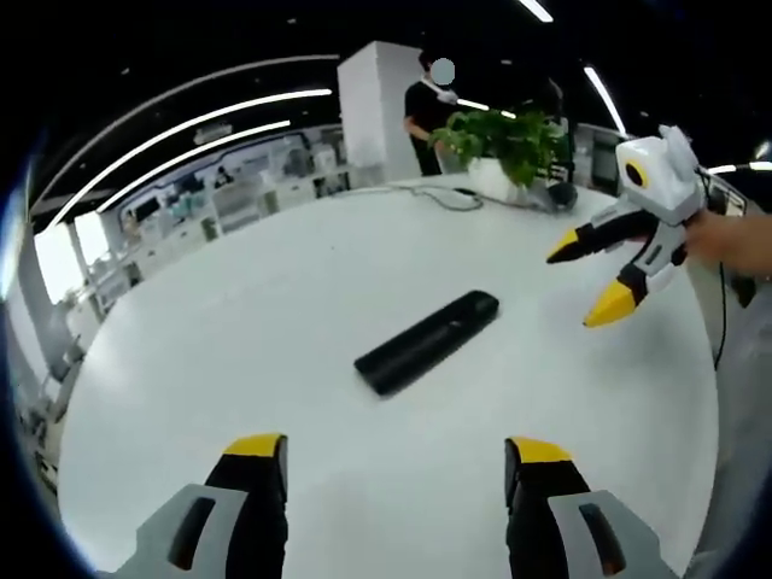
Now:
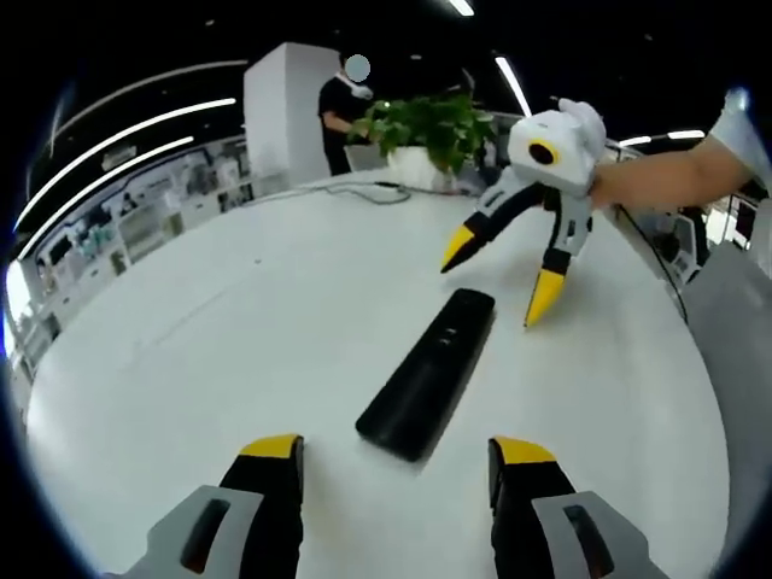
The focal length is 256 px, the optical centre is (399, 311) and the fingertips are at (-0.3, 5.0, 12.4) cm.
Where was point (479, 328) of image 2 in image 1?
[477, 325]
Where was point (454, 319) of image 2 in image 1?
[457, 314]
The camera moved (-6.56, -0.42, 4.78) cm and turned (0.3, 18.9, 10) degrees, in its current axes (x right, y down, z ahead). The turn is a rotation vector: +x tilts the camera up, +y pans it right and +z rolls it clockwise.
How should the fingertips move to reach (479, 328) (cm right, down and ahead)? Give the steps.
In image 1: (477, 325)
Lens distortion: small
Without the rotation = (477, 325) rotated by (-0.3, -18.9, -10) degrees = (392, 320)
Parallax in x = 392 - 479 = -87 px
Pixels from centre = 392 - 399 = -7 px
Depth = (focal length * move right - pixels from centre * move ahead) / parallax = (256 * (-6.56) - (-7) * 4.78) / (-87) = (-1679.36 - (-33.46)) / (-87) = -1645.9 / (-87) = 18.9 cm
Right of the camera: about 6.1 cm
Down from the camera: about 1.4 cm
Offset = (right, down, depth) - fingertips = (6.1, 1.4, 18.9) - (-0.3, 5.0, 12.4) = (6.4, -3.6, 6.5) cm
Between the fingers? no
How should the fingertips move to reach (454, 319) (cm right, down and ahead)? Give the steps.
In image 1: (457, 314)
Lens distortion: small
Without the rotation = (457, 314) rotated by (-0.3, -18.9, -10) degrees = (372, 313)
Parallax in x = 372 - 454 = -82 px
Pixels from centre = 372 - 399 = -27 px
Depth = (focal length * move right - pixels from centre * move ahead) / parallax = (256 * (-6.56) - (-27) * 4.78) / (-82) = (-1679.36 - (-129.06)) / (-82) = -1550.3 / (-82) = 18.9 cm
Right of the camera = (x - centre x) * depth / focal length = (454 - 399) * 18.9 / 256 = 4.1 cm
Down from the camera = (y - centre y) * depth / focal length = (319 - 311) * 18.9 / 256 = 0.6 cm
Offset = (right, down, depth) - fingertips = (4.1, 0.6, 18.9) - (-0.3, 5.0, 12.4) = (4.4, -4.4, 6.5) cm
Between the fingers? no
